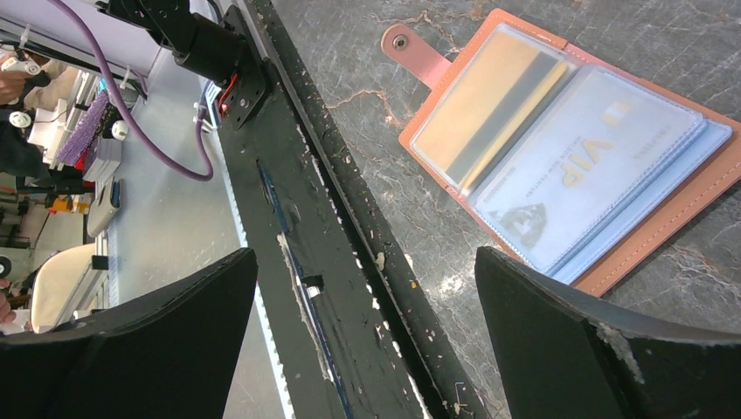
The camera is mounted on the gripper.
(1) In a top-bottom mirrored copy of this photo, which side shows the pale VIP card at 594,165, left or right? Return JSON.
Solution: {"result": "right"}
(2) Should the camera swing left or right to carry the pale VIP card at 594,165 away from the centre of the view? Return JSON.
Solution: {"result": "left"}
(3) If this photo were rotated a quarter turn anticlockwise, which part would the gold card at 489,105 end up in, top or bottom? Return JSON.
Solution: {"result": "top"}
